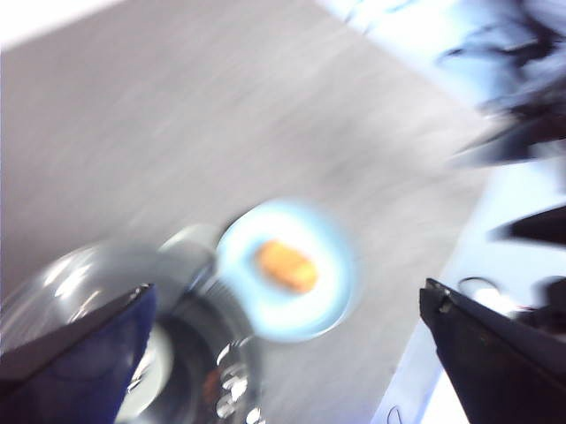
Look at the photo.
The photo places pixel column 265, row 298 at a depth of 0.54 meters.
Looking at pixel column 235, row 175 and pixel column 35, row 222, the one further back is pixel column 235, row 175.
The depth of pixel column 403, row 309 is 0.58 meters.
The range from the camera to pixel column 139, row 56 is 0.71 meters.
